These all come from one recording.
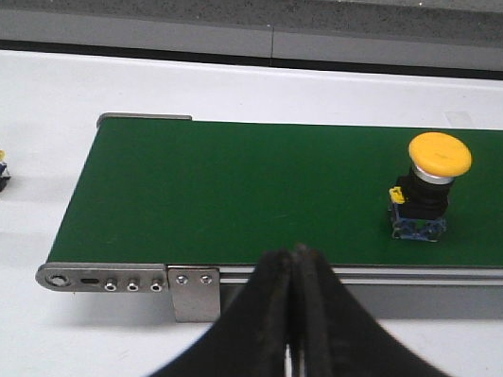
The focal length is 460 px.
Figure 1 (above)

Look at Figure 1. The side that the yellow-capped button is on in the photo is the right.
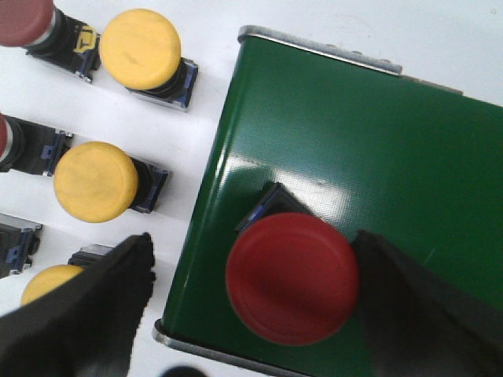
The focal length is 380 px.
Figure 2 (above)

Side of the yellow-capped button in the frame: left.
